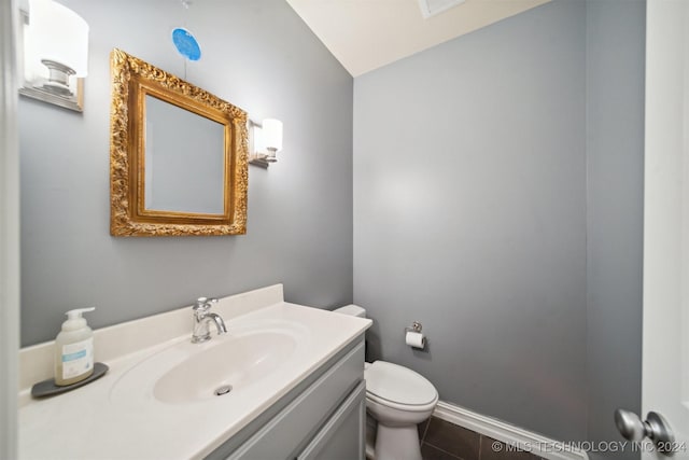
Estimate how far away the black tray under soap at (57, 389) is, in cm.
53.0
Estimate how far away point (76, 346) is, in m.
0.551
